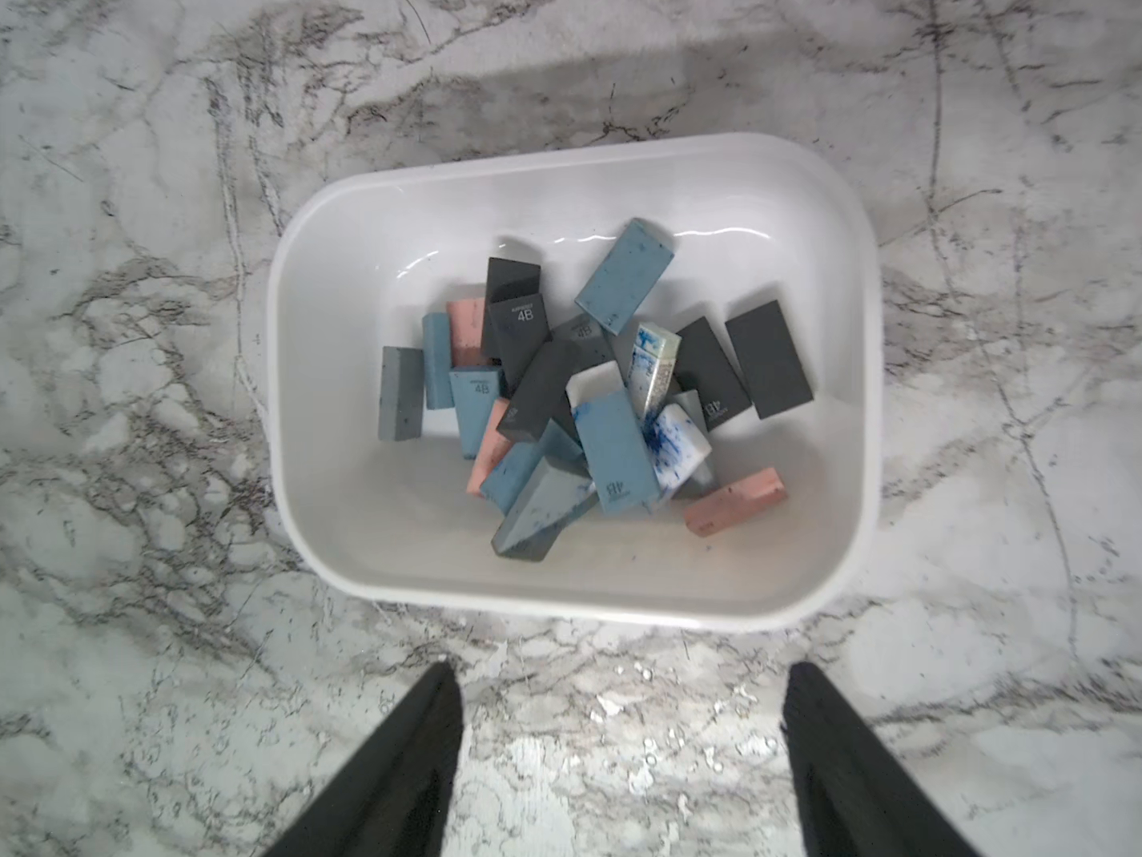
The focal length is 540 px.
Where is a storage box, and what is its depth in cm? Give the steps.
Location: (543, 599)
Opposite edges: (267, 382), (883, 382)
Apparent size = 883 - 267 = 616 px
True size ≈ 25.3 cm
Distance from the camera = focal length * true size / apparent size = 540 * 25.3 / 616 = 22.2 cm
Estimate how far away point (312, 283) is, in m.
0.250
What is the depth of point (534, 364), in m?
0.256
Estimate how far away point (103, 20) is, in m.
0.342
